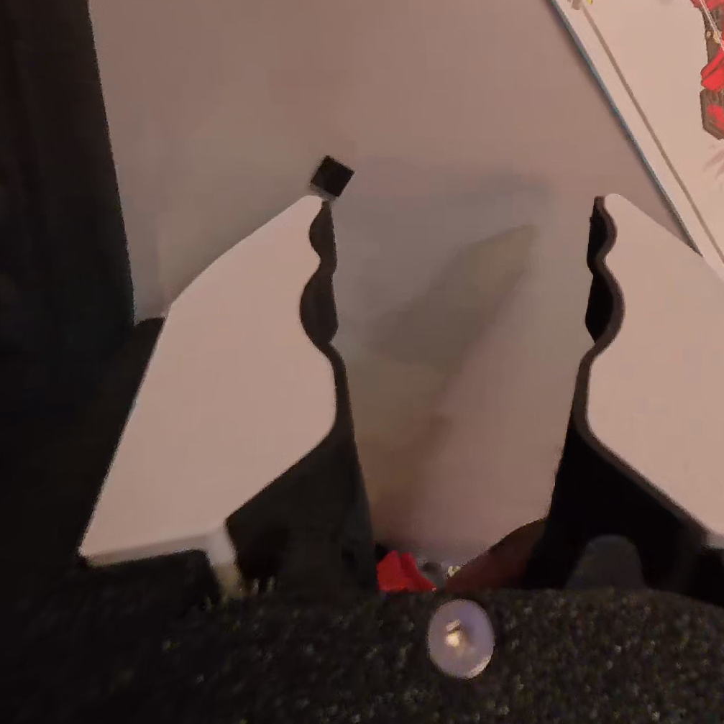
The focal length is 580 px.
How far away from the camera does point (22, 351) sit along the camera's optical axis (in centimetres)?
13.9

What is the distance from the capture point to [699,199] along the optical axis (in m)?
0.150

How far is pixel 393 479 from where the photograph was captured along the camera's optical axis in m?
0.183

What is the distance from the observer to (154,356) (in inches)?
3.61

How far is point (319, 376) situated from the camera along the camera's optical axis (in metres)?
0.085

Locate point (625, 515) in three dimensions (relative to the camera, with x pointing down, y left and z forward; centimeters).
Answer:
(1.8, -3.2, 7.0)

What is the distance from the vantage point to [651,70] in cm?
13.4

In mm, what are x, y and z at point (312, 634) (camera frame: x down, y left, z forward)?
(22, 3, 58)

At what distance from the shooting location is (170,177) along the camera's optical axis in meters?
0.142

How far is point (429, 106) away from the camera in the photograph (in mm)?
137

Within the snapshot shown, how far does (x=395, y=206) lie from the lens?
14.8cm
